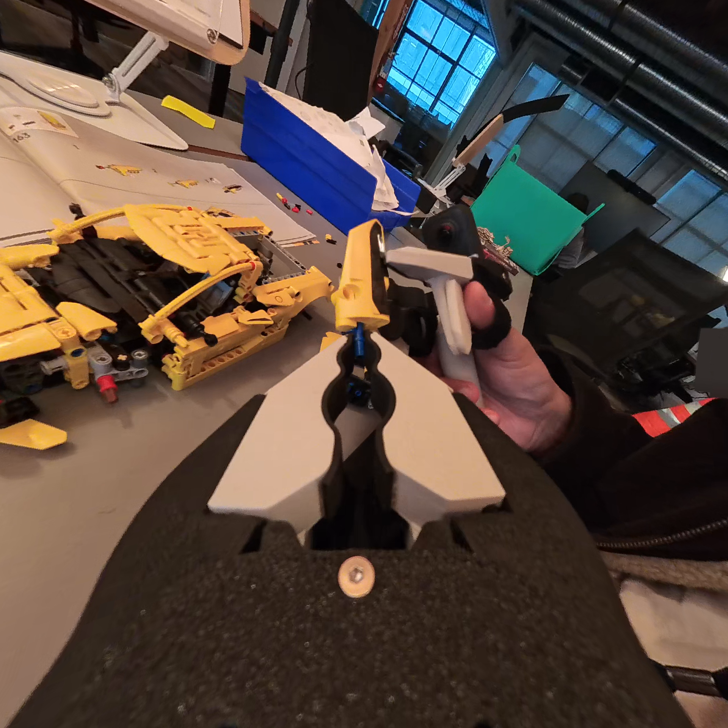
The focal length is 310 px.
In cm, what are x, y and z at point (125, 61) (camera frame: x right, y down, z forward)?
(-30.4, -38.6, 39.0)

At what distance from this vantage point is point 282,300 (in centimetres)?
23.6

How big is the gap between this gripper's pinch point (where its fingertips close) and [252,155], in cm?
56.3

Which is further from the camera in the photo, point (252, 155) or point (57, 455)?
point (252, 155)

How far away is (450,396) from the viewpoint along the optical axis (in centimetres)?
9.5

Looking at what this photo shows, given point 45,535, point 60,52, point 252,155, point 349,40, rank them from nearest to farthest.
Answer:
point 45,535 < point 252,155 < point 349,40 < point 60,52

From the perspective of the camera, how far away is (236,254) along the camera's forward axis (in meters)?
0.209

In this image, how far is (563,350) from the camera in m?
0.791

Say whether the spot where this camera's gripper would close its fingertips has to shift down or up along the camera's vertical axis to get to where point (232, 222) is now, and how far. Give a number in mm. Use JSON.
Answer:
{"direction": "up", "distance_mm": 113}

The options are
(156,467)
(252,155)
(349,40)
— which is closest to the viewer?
(156,467)

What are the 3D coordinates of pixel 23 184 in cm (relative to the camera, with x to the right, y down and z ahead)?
(-23.4, -12.3, 21.0)

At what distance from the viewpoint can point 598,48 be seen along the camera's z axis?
425.1 centimetres

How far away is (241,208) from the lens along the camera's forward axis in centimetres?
40.1

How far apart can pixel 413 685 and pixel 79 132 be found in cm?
46.7

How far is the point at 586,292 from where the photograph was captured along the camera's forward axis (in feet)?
3.721

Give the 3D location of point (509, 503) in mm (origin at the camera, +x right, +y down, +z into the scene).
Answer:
(31, 30, 65)

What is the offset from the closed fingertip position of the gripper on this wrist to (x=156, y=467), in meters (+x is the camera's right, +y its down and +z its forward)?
(-0.111, 0.069, 0.010)

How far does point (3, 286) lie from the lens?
0.483 feet

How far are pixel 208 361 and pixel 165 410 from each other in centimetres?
4.2

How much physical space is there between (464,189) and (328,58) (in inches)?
95.96

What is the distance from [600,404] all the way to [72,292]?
0.363 m

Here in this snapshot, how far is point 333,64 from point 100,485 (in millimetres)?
1551

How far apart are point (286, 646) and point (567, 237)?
1471 millimetres

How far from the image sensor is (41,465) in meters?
0.141

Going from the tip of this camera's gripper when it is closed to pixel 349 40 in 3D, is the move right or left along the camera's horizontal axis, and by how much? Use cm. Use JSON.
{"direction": "left", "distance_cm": 5.8}

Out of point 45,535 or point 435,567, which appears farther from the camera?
point 45,535

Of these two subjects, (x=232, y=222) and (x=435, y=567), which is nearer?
(x=435, y=567)
